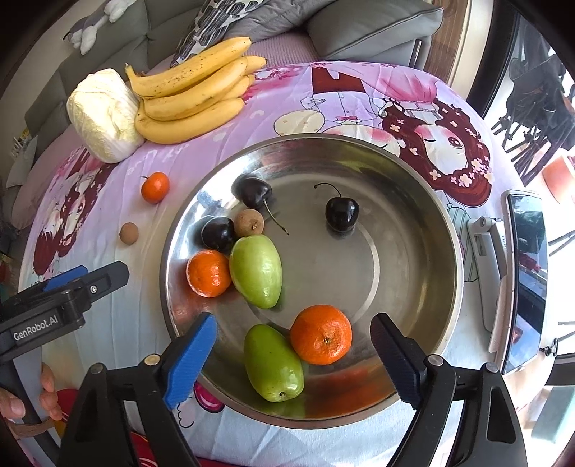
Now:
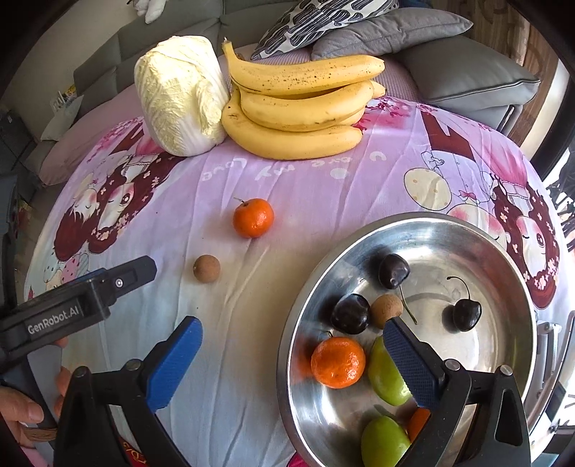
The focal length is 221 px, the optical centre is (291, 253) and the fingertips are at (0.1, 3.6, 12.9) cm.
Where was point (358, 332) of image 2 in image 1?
[224, 246]
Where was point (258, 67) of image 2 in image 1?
[149, 79]
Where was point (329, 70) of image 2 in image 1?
[200, 62]
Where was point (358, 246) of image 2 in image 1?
[216, 180]
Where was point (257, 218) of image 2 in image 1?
[155, 185]
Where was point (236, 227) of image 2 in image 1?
[145, 197]
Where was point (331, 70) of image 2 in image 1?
[202, 61]
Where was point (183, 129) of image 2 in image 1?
[108, 140]
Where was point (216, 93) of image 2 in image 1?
[125, 107]
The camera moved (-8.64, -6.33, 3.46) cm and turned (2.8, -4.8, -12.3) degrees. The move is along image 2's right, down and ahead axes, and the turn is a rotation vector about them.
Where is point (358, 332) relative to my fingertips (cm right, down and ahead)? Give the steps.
Match in image 1: (224, 246)
Lens distortion: too large to triangulate
Depth by eye ≈ 14.4 cm
Right of the camera ≈ 4.7 cm
Down from the camera ≈ 5.6 cm
From the fingertips = (right, down, depth) - fingertips = (4.7, 5.6, 14.4) - (0.1, 3.6, 12.9) = (4.6, 2.0, 1.5) cm
Would closing now pinch that exact spot? no
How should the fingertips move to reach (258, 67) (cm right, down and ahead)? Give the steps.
Match in image 1: (149, 79)
Lens distortion: too large to triangulate
Depth by eye ≈ 16.8 cm
Right of the camera ≈ -3.4 cm
Down from the camera ≈ -19.4 cm
From the fingertips = (right, down, depth) - fingertips = (-3.4, -19.4, 16.8) - (0.1, 3.6, 12.9) = (-3.5, -23.0, 3.9) cm
Would closing now pinch that exact spot? no
